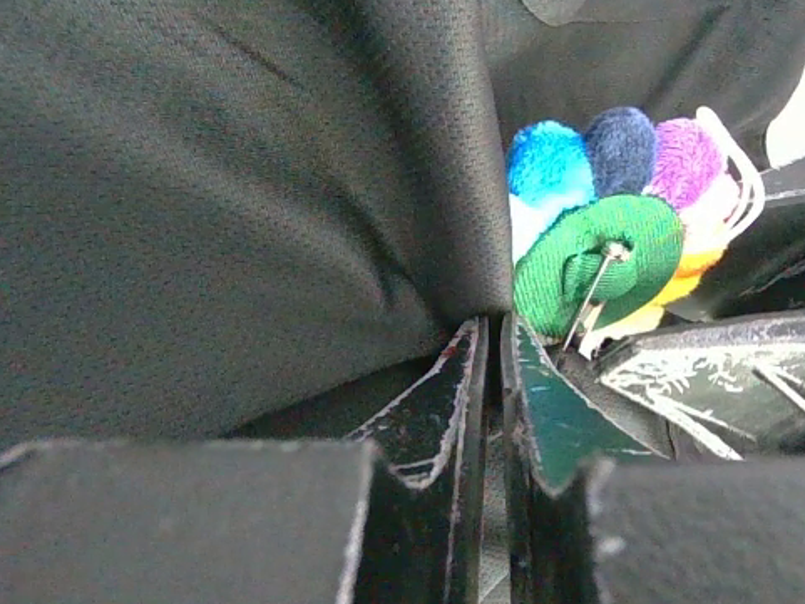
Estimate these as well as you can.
So how far away from us is the garment at (251, 67) in this picture (mm)? Just the number. Answer: 99
How far do I need to slide sideways to line up with the garment at (251, 67) (mm)? Just the number. Use signs: + is left. Answer: 36
